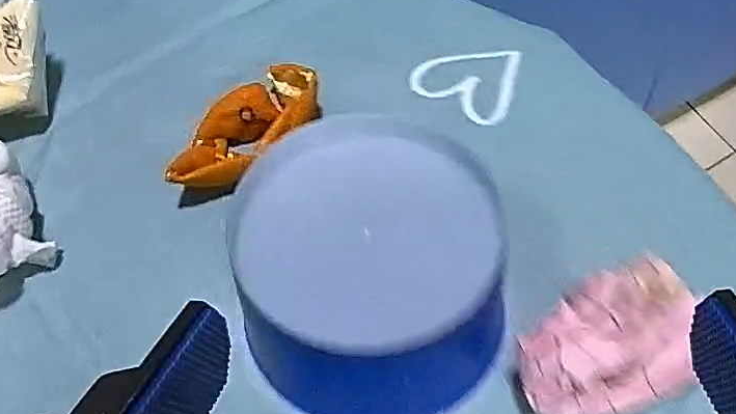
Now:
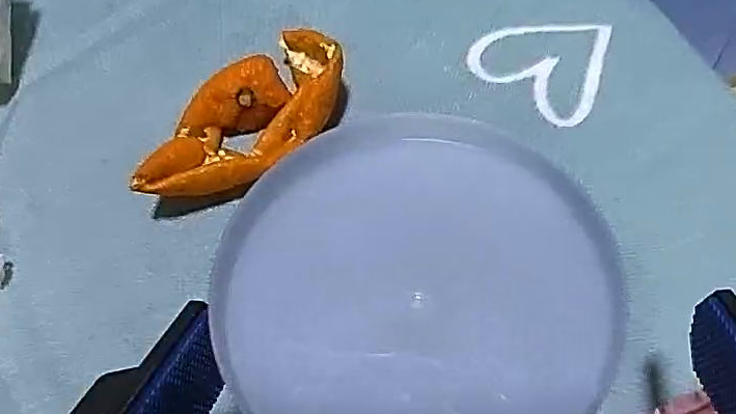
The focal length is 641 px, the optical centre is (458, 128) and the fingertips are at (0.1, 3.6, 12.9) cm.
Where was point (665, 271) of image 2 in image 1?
[582, 237]
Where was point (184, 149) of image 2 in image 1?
[202, 153]
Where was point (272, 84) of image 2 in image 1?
[265, 103]
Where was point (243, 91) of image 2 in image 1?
[244, 109]
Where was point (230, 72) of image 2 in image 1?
[233, 96]
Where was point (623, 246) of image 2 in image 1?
[542, 217]
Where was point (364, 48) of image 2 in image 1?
[331, 77]
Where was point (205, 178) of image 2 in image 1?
[219, 172]
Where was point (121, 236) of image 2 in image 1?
[155, 220]
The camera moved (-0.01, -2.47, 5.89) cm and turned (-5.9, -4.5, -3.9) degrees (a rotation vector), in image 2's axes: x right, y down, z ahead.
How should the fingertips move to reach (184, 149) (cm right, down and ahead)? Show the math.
In image 1: (202, 153)
Lens distortion: large, but it mostly cancels out here
Corrected for the turn = (202, 153) rotated by (5.9, 4.5, 3.9) degrees = (259, 72)
Shift in y = 72 − 149 = -77 px
Pixels from centre = 72 − 128 = -56 px
Depth = (focal length × move down − pixels from centre × move ahead) ÷ shift = (641 × (-2.47) − (-56) × 5.89) ÷ (-77) = (-1583.27 − (-329.84)) ÷ (-77) = -1253.43 ÷ (-77) = 16.3 cm
Right of the camera ≈ -7.4 cm
Down from the camera ≈ 0.6 cm
From the fingertips = (right, down, depth) − fingertips = (-7.4, 0.6, 16.3) − (0.1, 3.6, 12.9) = (-7.5, -3.0, 3.4) cm
Is that point where the fingertips would close? no
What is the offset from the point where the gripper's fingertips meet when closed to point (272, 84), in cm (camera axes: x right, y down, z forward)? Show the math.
In image 1: (265, 103)
Lens distortion: small
Corrected for the turn = (265, 103) rotated by (5.9, 4.5, 3.9) degrees = (321, 26)
Shift in y = 26 − 84 = -58 px
Pixels from centre = 26 − 128 = -102 px
Depth = (focal length × move down − pixels from centre × move ahead) ÷ shift = (641 × (-2.47) − (-102) × 5.89) ÷ (-58) = (-1583.27 − (-600.78)) ÷ (-58) = -982.49 ÷ (-58) = 16.9 cm
Right of the camera ≈ -5.1 cm
Down from the camera ≈ -1.2 cm
From the fingertips = (right, down, depth) − fingertips = (-5.1, -1.2, 16.9) − (0.1, 3.6, 12.9) = (-5.2, -4.8, 4.0) cm
Is that point where the fingertips would close? no
